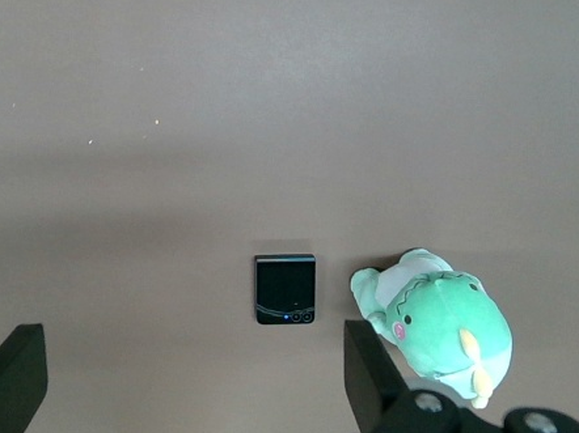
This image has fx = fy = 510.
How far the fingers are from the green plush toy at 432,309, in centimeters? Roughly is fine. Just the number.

35

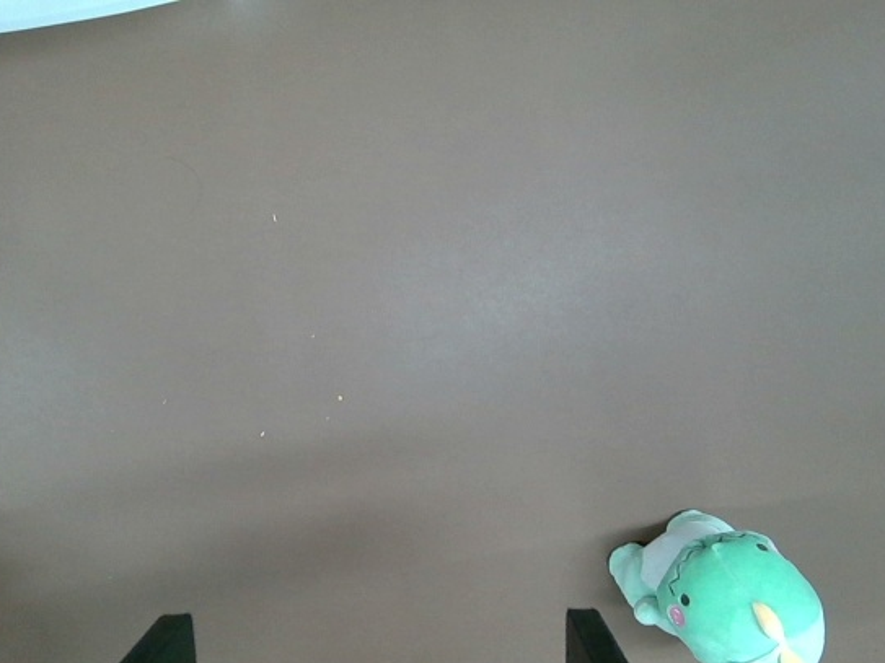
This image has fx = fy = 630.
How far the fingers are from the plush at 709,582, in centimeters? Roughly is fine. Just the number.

36

